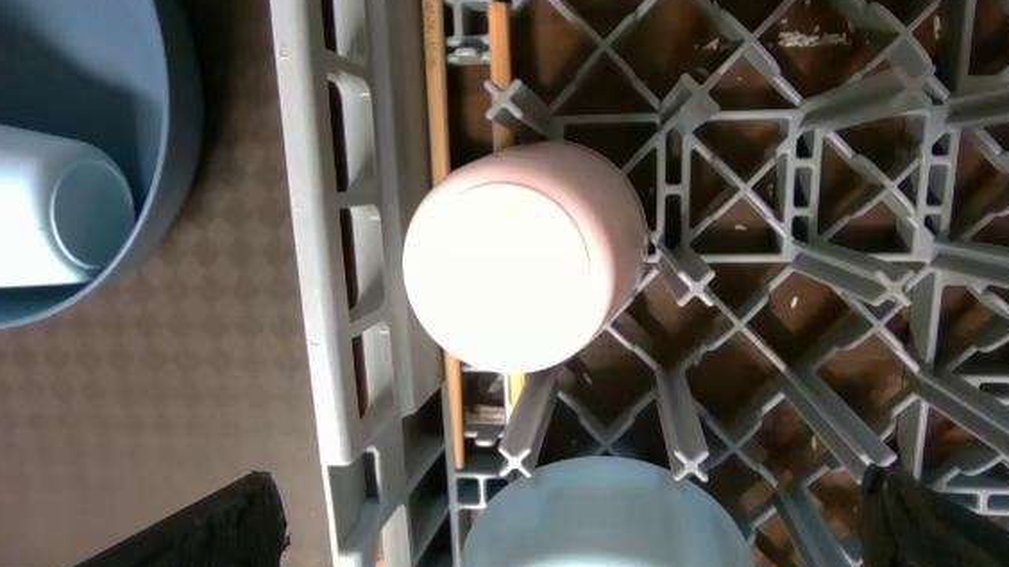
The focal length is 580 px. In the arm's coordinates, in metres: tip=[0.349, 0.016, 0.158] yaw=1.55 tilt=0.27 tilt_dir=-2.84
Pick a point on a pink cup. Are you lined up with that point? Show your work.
Pink cup: at (519, 258)
Where the gripper would land: (592, 322)
Error right in the image ≈ -0.015 m
Error up in the image ≈ 0.038 m
Image right, in the arm's axes = (cos(yaw), sin(yaw)) = (cos(1.55), sin(1.55)) = (0.021, 1.000)
Image up, in the arm's axes = (-sin(yaw), cos(yaw)) = (-1.000, 0.021)
Move = error right · image right + error up · image up = -0.015 · (0.021, 1.000) + 0.038 · (-1.000, 0.021) = (-0.038, -0.014) m
New position = tip + move = (0.349, 0.016) + (-0.038, -0.014) = (0.311, 0.002) m
Length of the move = √((-0.038)² + (-0.014)²) = 0.040 m
Lined up (within 0.02 m)? 0.040 ≥ 0.02, so no
